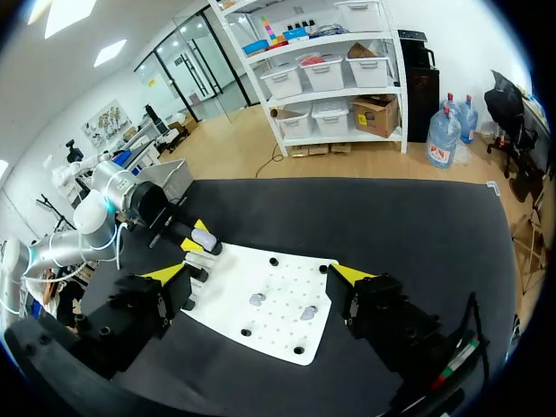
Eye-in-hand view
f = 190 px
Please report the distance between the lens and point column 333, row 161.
The camera is 1.55 meters from point column 333, row 161.

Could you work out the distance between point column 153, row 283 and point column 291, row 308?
It's about 0.22 meters.

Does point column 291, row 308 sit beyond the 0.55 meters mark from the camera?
No

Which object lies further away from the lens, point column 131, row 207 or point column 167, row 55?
Point column 167, row 55 is further away.

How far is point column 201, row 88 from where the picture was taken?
About 3.20 meters from the camera.

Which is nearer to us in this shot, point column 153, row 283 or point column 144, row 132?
Point column 153, row 283 is nearer the lens.

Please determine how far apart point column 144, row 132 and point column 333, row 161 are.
Around 3.89 meters, point to point.

